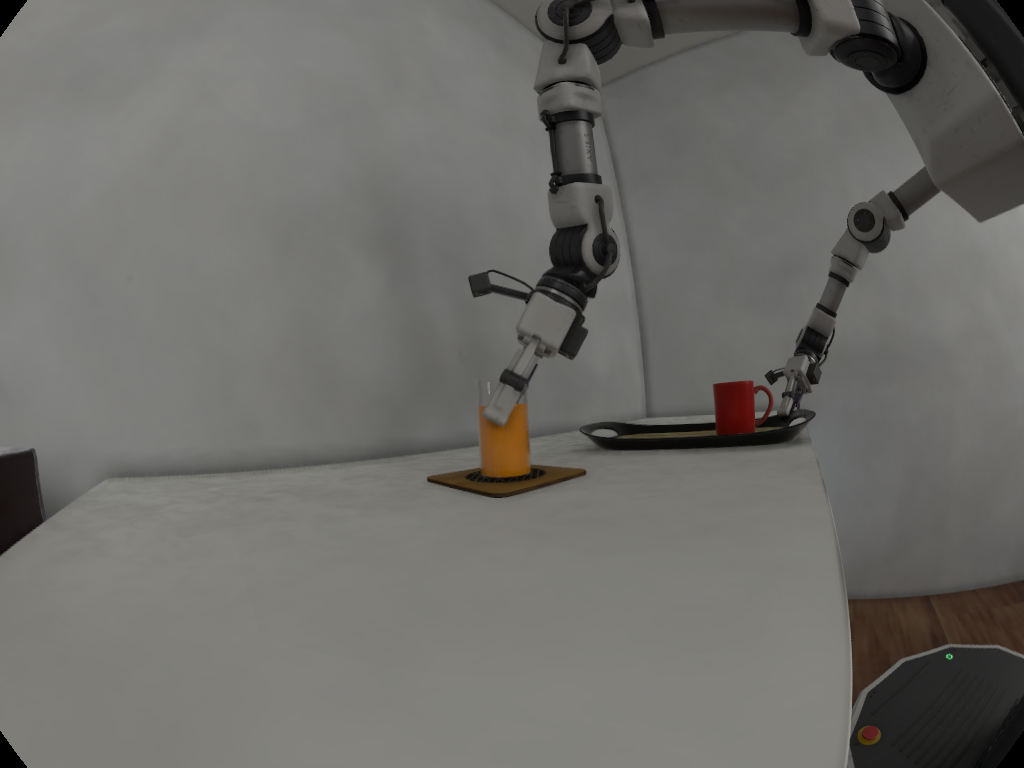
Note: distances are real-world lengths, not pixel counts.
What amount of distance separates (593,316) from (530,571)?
1.157 metres

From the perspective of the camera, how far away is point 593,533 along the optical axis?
0.706 ft

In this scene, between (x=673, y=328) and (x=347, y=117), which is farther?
(x=673, y=328)

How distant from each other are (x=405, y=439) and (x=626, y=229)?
140.4cm

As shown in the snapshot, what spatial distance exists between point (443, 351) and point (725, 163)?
1433 millimetres

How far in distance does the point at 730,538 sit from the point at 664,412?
1384 millimetres

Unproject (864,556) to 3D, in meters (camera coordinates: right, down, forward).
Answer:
(1.301, 0.637, 0.825)

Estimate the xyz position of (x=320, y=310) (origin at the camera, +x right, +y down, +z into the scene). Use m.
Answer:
(-0.331, -0.127, 0.578)

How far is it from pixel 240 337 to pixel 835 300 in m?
1.151

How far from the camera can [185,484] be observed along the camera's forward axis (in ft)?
1.078

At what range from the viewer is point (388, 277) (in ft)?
2.243

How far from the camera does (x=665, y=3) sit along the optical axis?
0.785 feet

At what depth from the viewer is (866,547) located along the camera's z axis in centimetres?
82.6

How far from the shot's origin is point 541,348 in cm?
39.4

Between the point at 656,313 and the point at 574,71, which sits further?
the point at 656,313

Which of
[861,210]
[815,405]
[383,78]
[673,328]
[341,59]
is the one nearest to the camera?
[861,210]

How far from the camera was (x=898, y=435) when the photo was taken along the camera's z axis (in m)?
0.787

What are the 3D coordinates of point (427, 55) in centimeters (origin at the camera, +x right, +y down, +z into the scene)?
(-24.7, -96.1, 77.1)

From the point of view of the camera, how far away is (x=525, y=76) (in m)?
1.125

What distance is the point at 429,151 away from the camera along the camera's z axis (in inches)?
30.39

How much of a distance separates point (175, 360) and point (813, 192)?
189.3 centimetres

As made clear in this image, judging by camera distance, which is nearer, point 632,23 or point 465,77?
point 632,23

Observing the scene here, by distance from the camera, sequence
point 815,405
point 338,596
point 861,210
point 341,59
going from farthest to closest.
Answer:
point 815,405 → point 341,59 → point 861,210 → point 338,596
